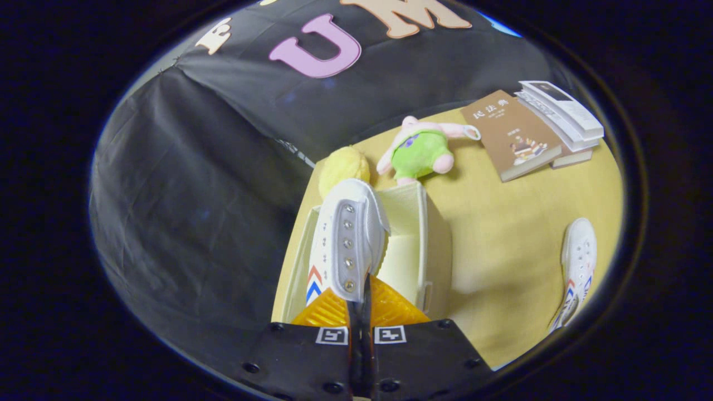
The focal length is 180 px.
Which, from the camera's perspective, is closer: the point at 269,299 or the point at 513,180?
the point at 513,180

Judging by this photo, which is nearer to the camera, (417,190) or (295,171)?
(417,190)

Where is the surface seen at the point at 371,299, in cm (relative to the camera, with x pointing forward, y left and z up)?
(10.3, -0.6, -6.7)

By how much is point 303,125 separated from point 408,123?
18.20 inches

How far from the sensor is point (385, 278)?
0.328m

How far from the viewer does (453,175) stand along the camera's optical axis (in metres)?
0.358

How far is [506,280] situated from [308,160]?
3.025 feet

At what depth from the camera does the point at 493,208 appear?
0.902ft

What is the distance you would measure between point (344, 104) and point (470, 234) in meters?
0.654

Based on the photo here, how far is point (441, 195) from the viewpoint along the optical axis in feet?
1.168

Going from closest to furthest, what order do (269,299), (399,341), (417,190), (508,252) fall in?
(399,341), (417,190), (508,252), (269,299)

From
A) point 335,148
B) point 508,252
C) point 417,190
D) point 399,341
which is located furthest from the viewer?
point 335,148

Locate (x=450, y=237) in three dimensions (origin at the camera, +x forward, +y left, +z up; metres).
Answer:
(0.294, -0.159, -0.061)

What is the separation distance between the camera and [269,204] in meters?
0.676

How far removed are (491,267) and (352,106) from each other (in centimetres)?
71.9

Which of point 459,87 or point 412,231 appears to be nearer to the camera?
point 412,231

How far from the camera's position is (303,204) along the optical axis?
64.8 centimetres

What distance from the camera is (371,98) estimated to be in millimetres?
567

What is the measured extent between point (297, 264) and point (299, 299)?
63 mm

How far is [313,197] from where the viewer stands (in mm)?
626

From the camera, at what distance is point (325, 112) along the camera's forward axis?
631 mm

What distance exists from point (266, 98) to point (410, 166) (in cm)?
67.6

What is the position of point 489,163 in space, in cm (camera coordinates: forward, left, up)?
(31.2, -27.7, 10.9)
